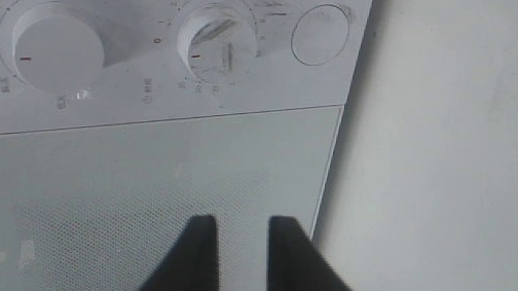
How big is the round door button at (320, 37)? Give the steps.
Real size: about 3.4 cm
Edge pixels: (320, 6), (320, 64)
Size in the image = 64 - 6 = 58 px
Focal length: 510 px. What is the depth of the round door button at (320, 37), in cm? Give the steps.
Distance = focal length * real size / size in the image = 510 * 3.4 / 58 = 29.9 cm
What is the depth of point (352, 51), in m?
0.300
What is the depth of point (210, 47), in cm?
24.7
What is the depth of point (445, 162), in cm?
27.2
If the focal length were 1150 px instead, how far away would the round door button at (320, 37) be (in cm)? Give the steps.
Distance = focal length * real size / size in the image = 1150 * 3.4 / 58 = 67.4 cm
